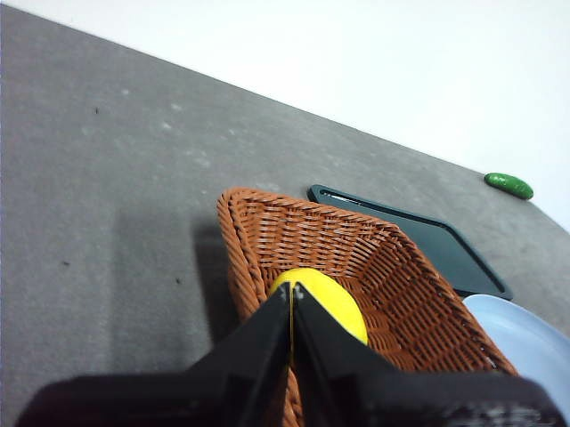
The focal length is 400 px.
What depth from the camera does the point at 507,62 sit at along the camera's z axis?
2.825 feet

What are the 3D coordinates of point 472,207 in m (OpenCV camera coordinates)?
(0.354, -0.012, 0.795)

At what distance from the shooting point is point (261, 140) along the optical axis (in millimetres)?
589

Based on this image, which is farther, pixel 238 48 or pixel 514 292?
pixel 238 48

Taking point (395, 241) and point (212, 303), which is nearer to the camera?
point (212, 303)

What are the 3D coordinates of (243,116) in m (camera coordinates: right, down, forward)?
(-0.076, -0.154, 0.636)

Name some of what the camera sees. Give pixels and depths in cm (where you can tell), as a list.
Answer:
- lemon (329, 303)
- basket (374, 268): 38.3 cm

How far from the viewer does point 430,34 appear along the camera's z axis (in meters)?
0.78

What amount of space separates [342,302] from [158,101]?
1.331 feet

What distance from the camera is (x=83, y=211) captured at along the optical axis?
0.31m

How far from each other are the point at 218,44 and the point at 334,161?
0.933ft

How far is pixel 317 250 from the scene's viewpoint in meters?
0.36

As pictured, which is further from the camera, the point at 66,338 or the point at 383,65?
the point at 383,65

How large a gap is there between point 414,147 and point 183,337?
0.81 metres

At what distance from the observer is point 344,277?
15.02 inches

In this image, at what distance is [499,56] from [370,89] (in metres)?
0.28

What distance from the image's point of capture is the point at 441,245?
0.57m

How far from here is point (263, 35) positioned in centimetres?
70.4
